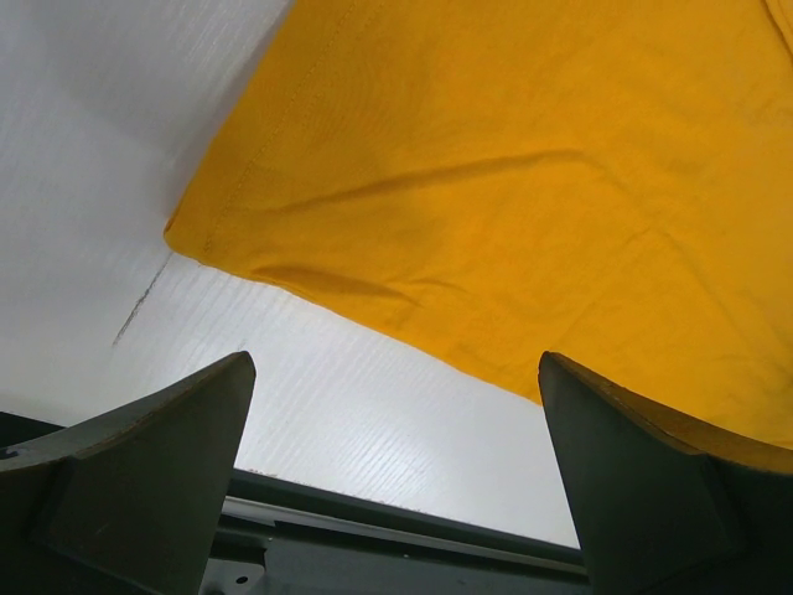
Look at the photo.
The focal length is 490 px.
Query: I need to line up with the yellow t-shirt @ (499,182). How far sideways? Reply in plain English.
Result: The left/right gap between the gripper fingers and the yellow t-shirt @ (499,182) measures 0.043 metres right.
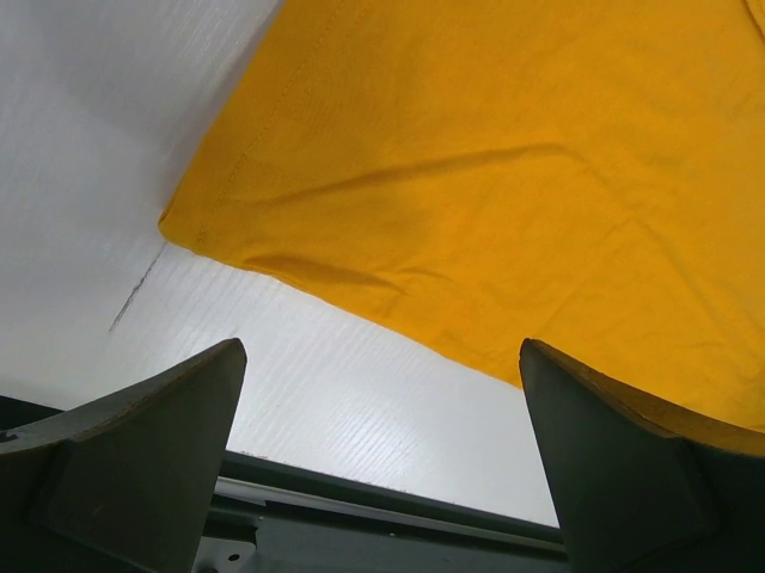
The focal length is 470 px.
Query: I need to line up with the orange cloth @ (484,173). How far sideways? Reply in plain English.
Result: The left/right gap between the gripper fingers and the orange cloth @ (484,173) measures 0.043 metres right.
